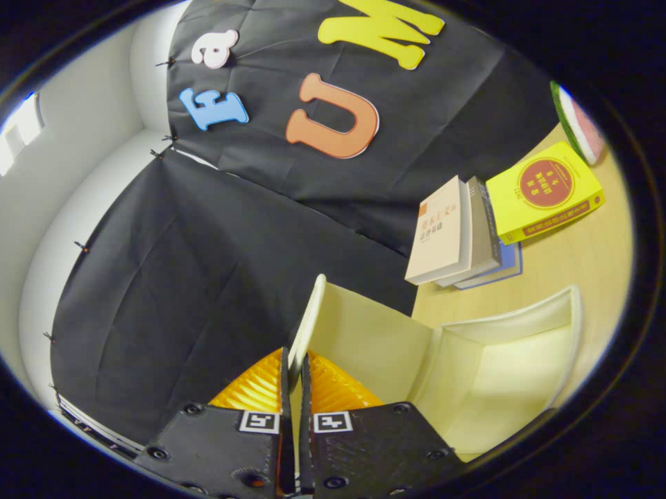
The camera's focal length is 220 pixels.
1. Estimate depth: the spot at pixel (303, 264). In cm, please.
Looking through the camera, the spot at pixel (303, 264) is about 94.3 cm away.
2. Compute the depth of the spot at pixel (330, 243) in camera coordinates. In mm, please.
The z-distance from the camera to the spot at pixel (330, 243) is 966 mm.
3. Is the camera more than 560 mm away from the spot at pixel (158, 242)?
yes
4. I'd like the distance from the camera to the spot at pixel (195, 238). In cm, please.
The estimated depth of the spot at pixel (195, 238) from the camera is 91.1 cm.
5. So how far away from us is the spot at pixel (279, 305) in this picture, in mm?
From the viewpoint of this photo, the spot at pixel (279, 305) is 899 mm away.
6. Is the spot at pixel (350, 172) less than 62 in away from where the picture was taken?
yes
